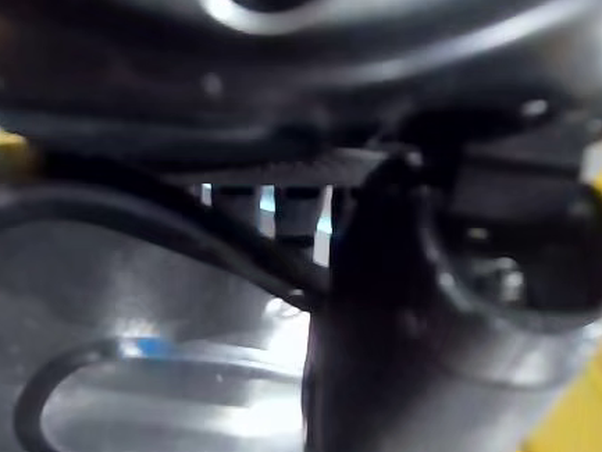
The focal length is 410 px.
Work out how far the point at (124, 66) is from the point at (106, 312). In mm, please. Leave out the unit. 58
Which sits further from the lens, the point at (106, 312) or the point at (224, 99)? point at (106, 312)
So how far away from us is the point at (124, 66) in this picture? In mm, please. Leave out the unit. 49
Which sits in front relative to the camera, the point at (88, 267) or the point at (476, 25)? point at (476, 25)
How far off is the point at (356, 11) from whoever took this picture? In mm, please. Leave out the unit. 46
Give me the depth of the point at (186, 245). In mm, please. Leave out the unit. 82
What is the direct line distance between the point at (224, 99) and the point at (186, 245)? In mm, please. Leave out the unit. 39
